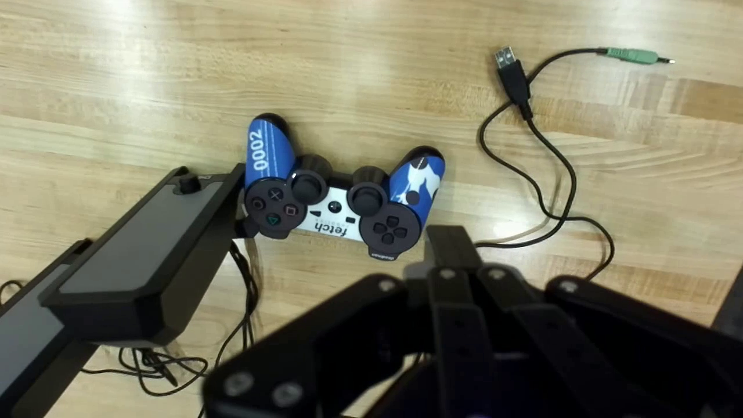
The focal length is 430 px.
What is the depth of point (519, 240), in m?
0.369
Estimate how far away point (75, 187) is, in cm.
37.1
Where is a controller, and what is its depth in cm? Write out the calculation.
Pixel: (367, 206)
Edges: (245, 172), (430, 205)
Size in the image = √((430 - 245)² + (205 - 172)²) = 188 px
Physical size ≈ 14.0 cm
Depth = focal length × physical size / size in the image = 430 × 14.0 / 188 = 32.0 cm
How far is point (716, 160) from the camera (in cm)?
33.5
